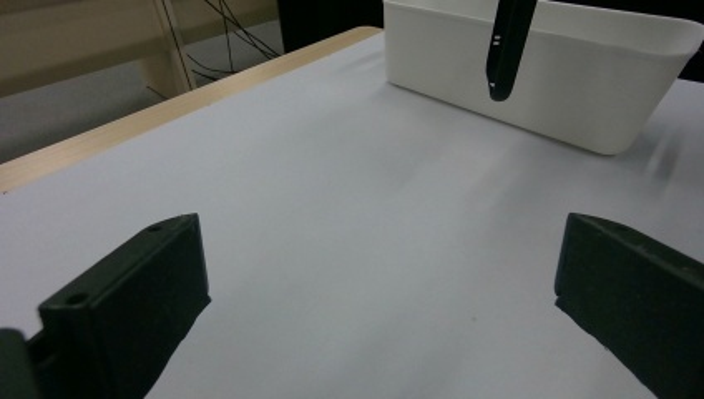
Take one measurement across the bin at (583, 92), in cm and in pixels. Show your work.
Real size ~ 26.3 cm
Edges: (385, 57), (669, 86)
Apparent size = sqrt((669 - 385)**2 + (86 - 57)**2) = 285 px
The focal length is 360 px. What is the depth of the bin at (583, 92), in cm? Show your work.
Depth = focal length * real size / apparent size = 360 * 26.3 / 285 = 33.2 cm
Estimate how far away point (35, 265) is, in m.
0.24
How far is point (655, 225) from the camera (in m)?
0.27
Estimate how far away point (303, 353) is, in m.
0.20
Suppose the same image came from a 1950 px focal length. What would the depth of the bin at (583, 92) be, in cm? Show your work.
Depth = focal length * real size / apparent size = 1950 * 26.3 / 285 = 179.9 cm
